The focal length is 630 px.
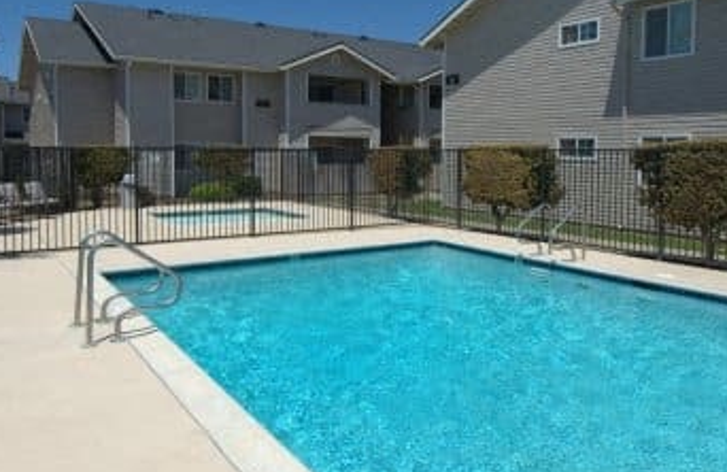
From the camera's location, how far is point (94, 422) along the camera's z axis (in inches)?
177

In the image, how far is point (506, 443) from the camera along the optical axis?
521 centimetres

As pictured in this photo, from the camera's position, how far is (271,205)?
70.5 ft

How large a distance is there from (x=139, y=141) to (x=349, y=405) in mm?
19169

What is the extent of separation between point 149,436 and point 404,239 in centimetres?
1028

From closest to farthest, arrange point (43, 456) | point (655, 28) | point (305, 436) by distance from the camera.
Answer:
point (43, 456) → point (305, 436) → point (655, 28)

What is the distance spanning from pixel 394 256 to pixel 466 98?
8.79 metres

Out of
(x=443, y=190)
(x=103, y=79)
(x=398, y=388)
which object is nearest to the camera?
(x=398, y=388)

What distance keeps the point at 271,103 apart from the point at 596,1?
45.5 feet

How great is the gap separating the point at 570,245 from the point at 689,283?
3289 mm

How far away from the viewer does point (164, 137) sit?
23.1 meters

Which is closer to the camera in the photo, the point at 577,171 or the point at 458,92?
the point at 577,171

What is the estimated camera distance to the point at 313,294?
10.3 meters

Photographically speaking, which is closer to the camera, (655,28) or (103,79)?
(655,28)

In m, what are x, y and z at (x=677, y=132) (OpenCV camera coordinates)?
(7.17, -2.41, 14.21)

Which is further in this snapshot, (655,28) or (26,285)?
(655,28)

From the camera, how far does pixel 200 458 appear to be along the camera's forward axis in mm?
3971

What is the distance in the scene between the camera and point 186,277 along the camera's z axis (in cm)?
1078

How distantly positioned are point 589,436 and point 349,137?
22.3 m

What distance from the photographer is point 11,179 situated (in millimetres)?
18999

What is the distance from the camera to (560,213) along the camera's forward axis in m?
15.3

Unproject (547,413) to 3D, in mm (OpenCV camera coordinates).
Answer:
(1640, 1554, 5801)

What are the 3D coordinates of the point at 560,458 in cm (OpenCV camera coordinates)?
(150, 167, 499)
